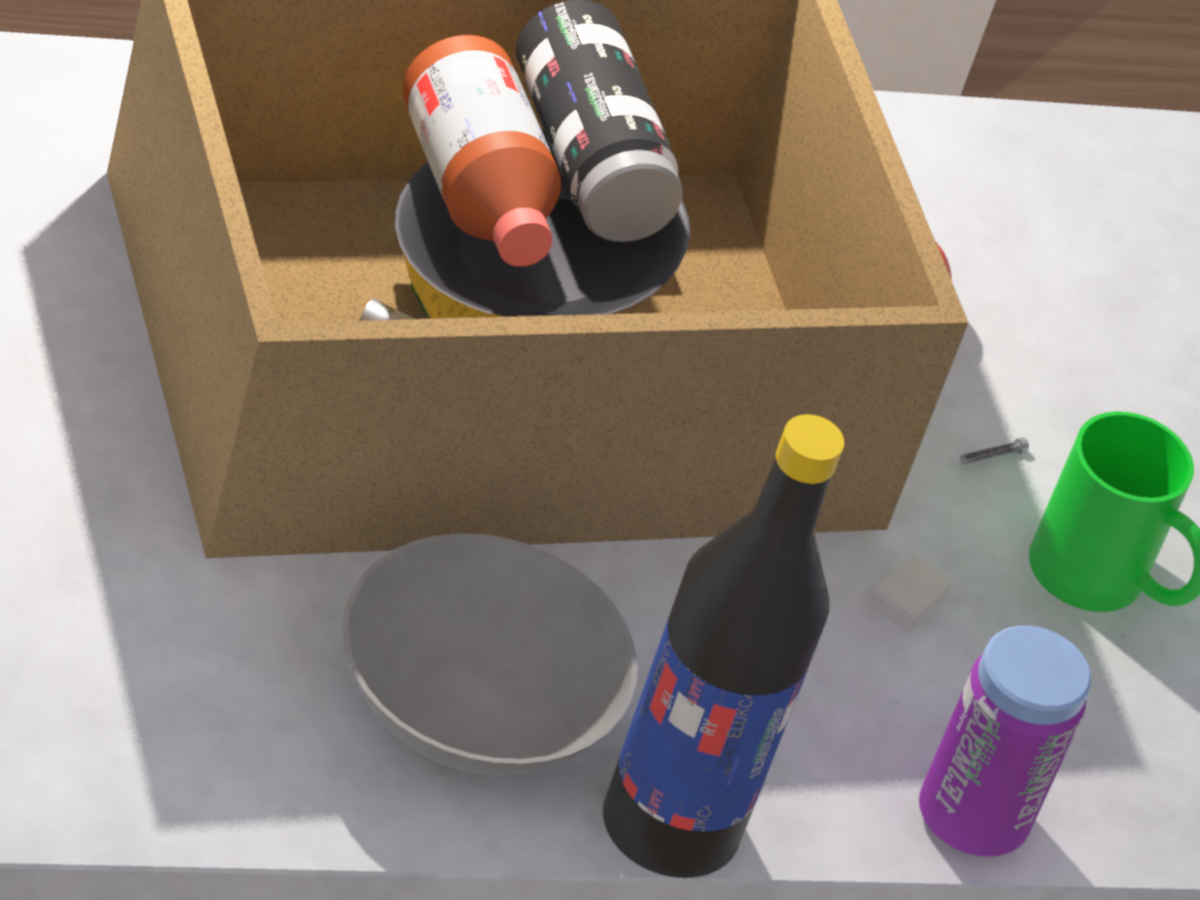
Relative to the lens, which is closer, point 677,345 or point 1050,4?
point 677,345

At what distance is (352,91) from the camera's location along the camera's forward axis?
9.068 feet

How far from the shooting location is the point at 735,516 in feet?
8.792

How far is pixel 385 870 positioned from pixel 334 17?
0.526 m

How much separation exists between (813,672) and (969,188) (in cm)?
43.3

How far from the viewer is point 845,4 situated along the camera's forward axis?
415.8cm

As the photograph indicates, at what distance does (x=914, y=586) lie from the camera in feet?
8.783

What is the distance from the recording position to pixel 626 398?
2580 mm

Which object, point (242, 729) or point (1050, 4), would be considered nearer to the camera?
point (242, 729)

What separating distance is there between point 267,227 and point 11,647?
366 millimetres

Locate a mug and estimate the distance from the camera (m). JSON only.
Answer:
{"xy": [1116, 515], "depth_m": 2.659}

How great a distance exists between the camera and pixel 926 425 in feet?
8.732

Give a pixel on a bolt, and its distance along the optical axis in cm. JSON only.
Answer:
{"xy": [996, 451], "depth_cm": 277.8}

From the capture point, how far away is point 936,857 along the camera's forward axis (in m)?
2.562

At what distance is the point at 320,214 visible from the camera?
279.3cm

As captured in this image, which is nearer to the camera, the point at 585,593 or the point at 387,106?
the point at 585,593

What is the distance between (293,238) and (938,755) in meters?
0.510

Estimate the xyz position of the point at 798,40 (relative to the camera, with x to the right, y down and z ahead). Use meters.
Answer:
(0.116, -0.239, 2.792)

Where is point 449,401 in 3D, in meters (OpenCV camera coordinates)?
(-0.080, -0.026, 2.546)
